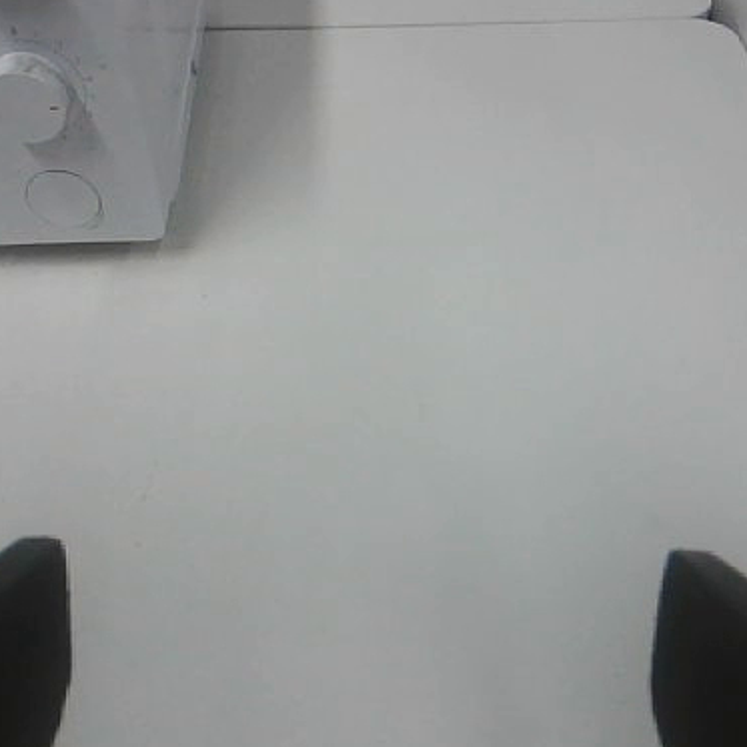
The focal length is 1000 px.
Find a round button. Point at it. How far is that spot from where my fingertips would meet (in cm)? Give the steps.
Where the fingertips would meet: pixel (373, 614), depth ≈ 12.0 cm
Round button: pixel (65, 201), depth ≈ 49.9 cm
Ahead = object depth − fingertip depth = 49.9 − 12.0 = 37.9 cm
Right of the fingertips ≈ -15.2 cm
Down from the fingertips ≈ -10.7 cm
Straight-line distance = √(ahead² + right² + down²) = √(37.9² + (-15.2)² + (-10.7)²) = 42.2 cm
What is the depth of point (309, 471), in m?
0.437
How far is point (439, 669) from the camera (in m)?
0.374
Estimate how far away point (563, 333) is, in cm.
49.1
